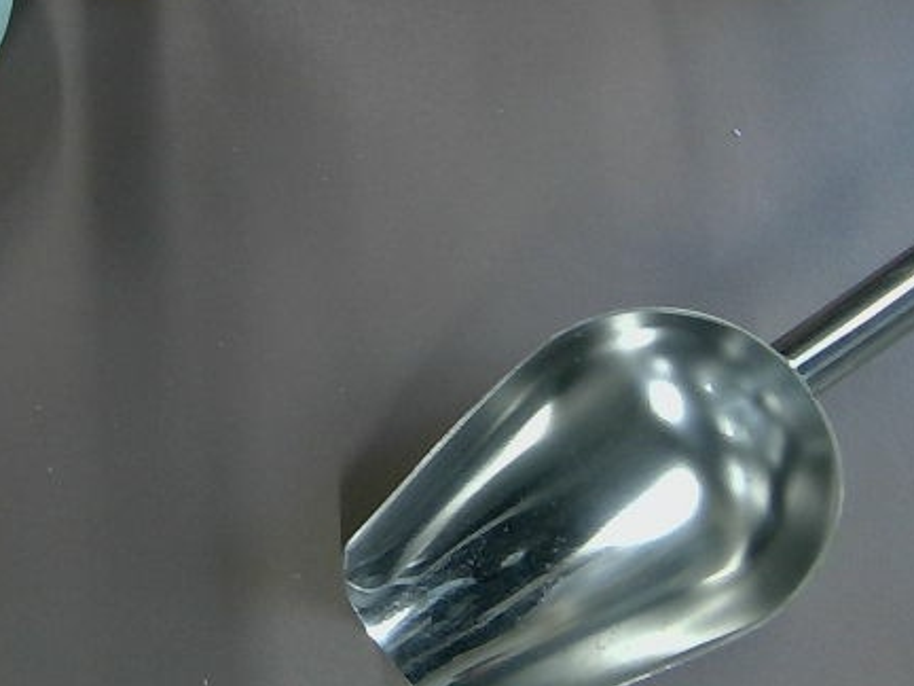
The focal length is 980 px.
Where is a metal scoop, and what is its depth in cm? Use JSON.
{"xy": [604, 513], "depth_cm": 29.9}
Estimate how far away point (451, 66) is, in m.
0.328
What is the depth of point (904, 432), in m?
0.314
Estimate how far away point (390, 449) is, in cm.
31.7
